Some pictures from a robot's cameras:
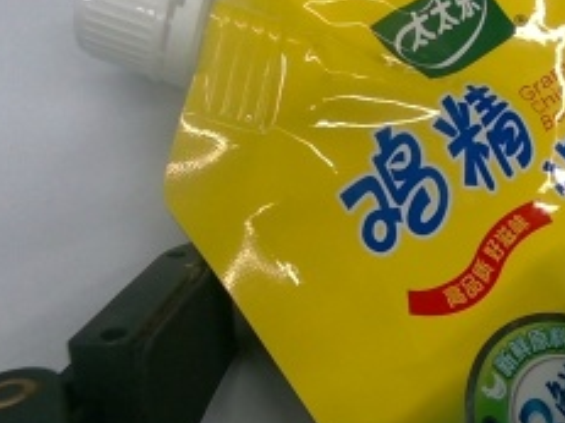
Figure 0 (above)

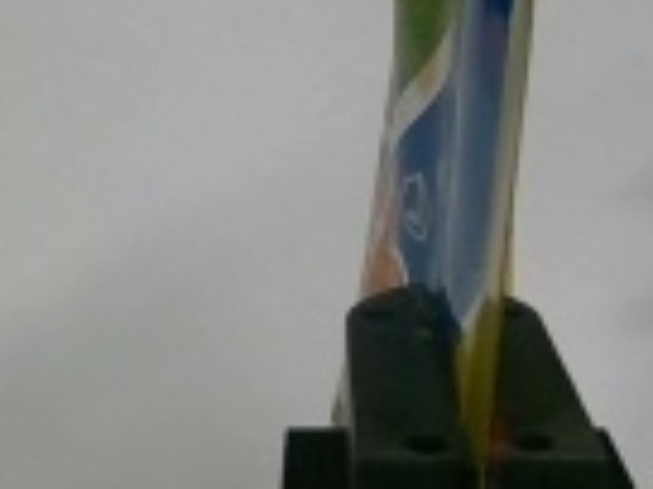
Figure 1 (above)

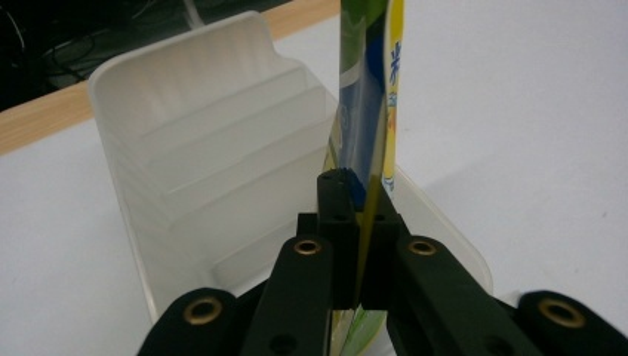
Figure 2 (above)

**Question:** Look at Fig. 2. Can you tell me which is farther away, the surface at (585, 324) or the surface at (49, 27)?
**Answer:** surface at (49, 27)

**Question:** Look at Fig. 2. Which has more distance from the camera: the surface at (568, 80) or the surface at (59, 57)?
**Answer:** surface at (59, 57)

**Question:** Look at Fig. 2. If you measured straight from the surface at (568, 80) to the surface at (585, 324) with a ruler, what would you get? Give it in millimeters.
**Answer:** 338

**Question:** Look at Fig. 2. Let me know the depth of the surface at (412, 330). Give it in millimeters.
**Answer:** 67

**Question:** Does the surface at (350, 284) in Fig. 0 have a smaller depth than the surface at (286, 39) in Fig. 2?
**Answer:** yes

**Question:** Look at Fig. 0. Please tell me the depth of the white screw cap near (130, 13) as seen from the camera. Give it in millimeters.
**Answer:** 101

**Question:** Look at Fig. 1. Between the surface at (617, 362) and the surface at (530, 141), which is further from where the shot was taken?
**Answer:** surface at (530, 141)

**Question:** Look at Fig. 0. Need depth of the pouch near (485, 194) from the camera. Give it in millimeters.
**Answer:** 105

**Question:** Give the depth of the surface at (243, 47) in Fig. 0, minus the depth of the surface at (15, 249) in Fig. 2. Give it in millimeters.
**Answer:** -130

